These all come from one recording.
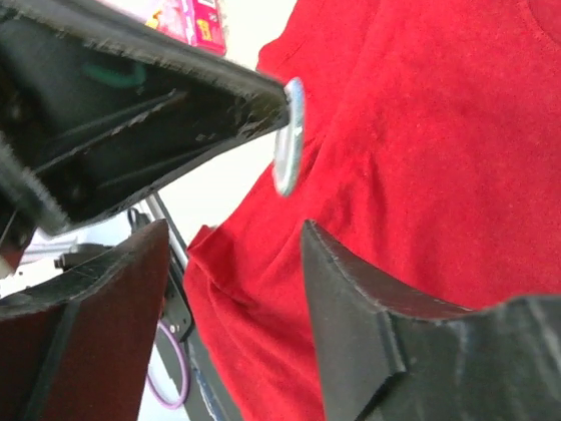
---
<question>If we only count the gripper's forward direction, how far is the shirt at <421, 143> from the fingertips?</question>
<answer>About 12 cm, forward only.</answer>
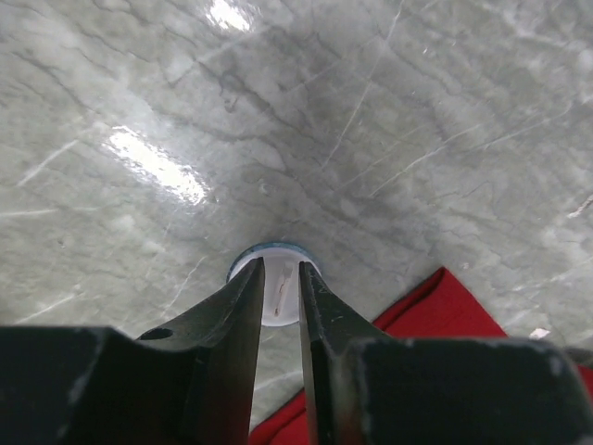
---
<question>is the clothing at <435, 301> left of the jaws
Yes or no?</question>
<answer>No.</answer>
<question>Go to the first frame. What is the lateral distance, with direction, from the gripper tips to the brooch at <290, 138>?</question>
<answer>It's 2 cm to the right.</answer>
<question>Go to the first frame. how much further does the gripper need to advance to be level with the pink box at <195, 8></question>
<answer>Roughly 37 cm ahead of the tips.</answer>
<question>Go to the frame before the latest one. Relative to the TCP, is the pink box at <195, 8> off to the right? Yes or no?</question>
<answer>No.</answer>
